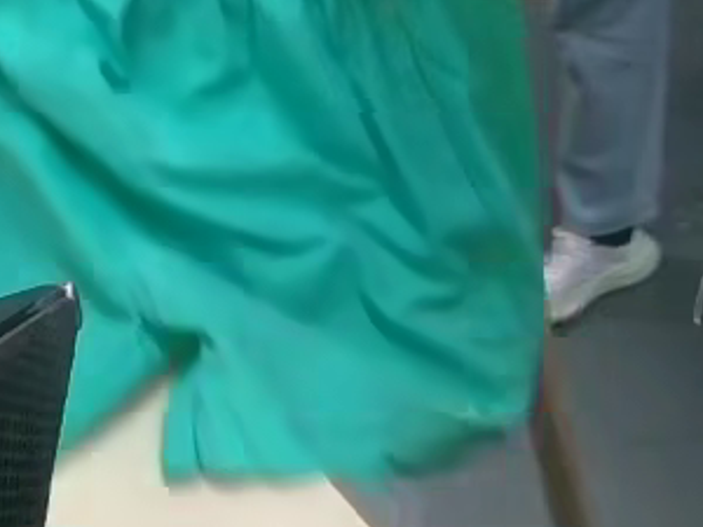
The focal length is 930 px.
What depth does the camera see the point at (146, 218) at? In mm, please. Answer in JSON.
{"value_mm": 408}
Which has more distance from the camera: the point at (36, 345) or the point at (472, 24)? Answer in JSON.
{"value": "point at (472, 24)"}
What's the length of the vector from the point at (36, 345) to the point at (472, 24)? In mm, please. Answer in JSON.
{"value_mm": 366}
Looking at this photo, what's the depth of the point at (216, 24)? In mm, please. Answer in JSON.
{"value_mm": 406}
Measure the point at (383, 357) to the point at (146, 218), straight line. In mm, please. Answer in JSON.
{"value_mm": 125}
If I'm looking through this camera, how far away is the point at (15, 483)? In mm, please. Answer in JSON.
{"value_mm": 82}
